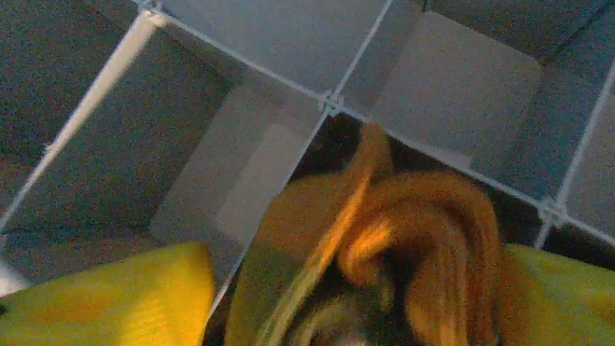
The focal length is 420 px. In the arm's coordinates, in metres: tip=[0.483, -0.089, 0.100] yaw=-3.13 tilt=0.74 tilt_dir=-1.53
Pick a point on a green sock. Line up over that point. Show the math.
Green sock: at (312, 331)
Where the gripper would land: (350, 266)
Error right in the picture ≈ -0.006 m
Error up in the picture ≈ -0.009 m
Picture right, in the arm's axes = (cos(yaw), sin(yaw)) = (cos(-3.13), sin(-3.13)) = (-1.000, -0.012)
Picture up, in the arm's axes = (-sin(yaw), cos(yaw)) = (0.012, -1.000)
Move = error right · picture right + error up · picture up = -0.006 · (-1.000, -0.012) + (-0.009) · (0.012, -1.000) = (0.006, 0.009) m
Target = tip + move = (0.483, -0.089) + (0.006, 0.009) = (0.489, -0.080) m
Length of the move = √(0.006² + 0.009²) = 0.011 m
Already lined up (within 0.02 m)? 0.011 < 0.02, so yes
